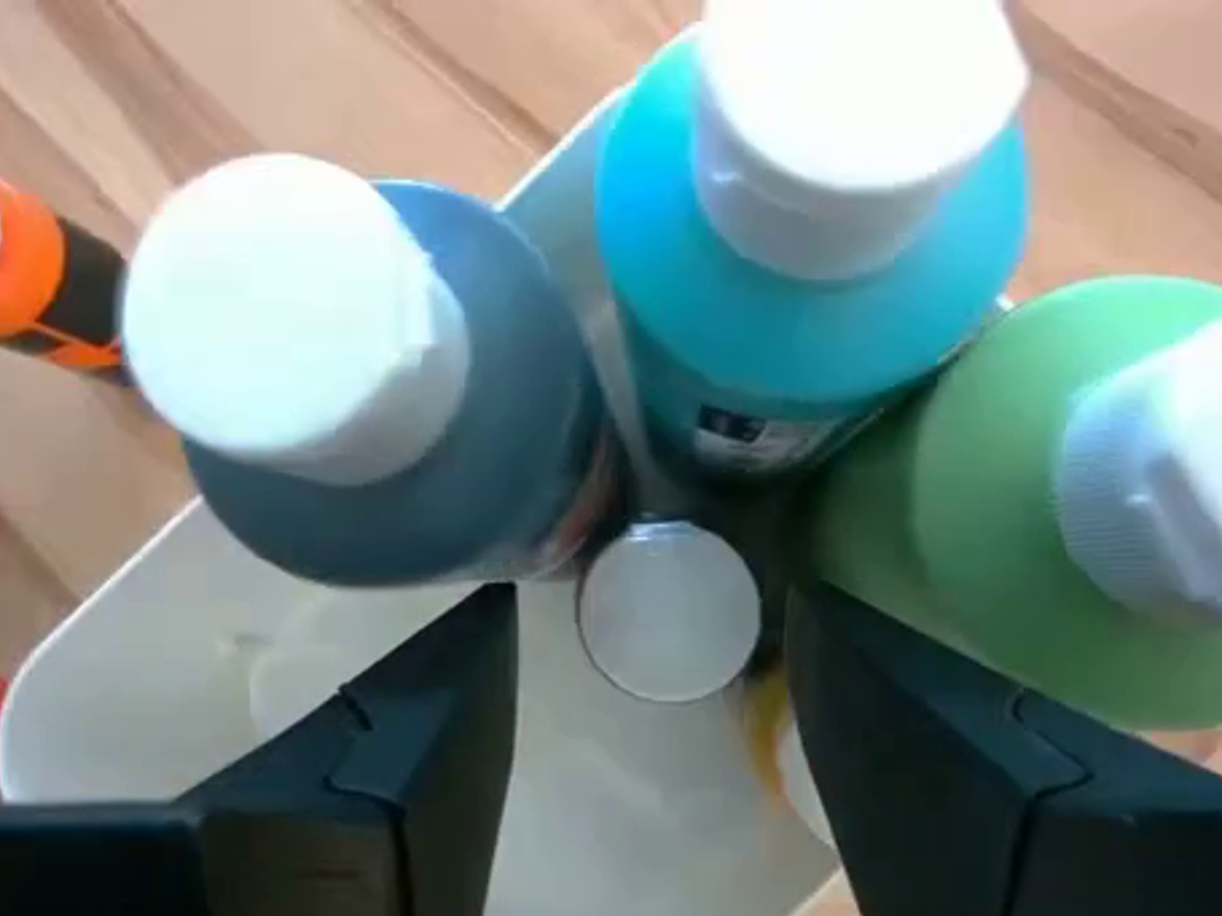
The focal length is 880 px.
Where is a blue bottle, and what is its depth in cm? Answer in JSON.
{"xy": [817, 170], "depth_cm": 7.2}
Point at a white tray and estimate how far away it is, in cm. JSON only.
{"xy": [656, 871], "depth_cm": 22.2}
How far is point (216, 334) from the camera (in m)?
0.075
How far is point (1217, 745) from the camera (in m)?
0.215
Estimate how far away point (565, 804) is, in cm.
22.7
